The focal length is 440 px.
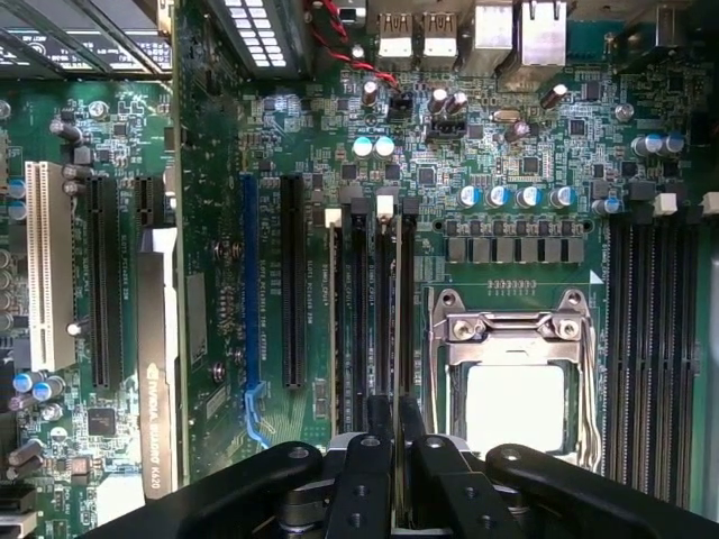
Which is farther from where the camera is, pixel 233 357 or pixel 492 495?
pixel 233 357

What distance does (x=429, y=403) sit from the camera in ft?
0.638

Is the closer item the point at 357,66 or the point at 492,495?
the point at 492,495

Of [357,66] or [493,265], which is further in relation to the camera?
[493,265]

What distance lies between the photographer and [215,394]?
0.484 feet

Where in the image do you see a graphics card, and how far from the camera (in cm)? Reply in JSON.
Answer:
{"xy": [157, 372], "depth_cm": 12.5}

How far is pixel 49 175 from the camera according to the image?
177mm

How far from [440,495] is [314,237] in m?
0.128

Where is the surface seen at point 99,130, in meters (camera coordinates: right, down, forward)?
(-0.113, -0.063, 0.191)

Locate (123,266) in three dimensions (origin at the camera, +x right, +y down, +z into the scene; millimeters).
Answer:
(-103, -3, 192)

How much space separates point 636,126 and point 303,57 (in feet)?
0.484

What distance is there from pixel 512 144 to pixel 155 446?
0.178 m

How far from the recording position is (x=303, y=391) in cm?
19.7

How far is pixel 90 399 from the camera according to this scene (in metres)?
0.195

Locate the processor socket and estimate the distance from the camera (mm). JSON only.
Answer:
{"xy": [515, 383], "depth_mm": 191}

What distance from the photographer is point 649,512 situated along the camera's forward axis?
7.8 cm

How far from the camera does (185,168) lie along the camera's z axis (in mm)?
125

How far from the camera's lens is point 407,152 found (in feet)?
0.631

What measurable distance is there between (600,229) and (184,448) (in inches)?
7.29
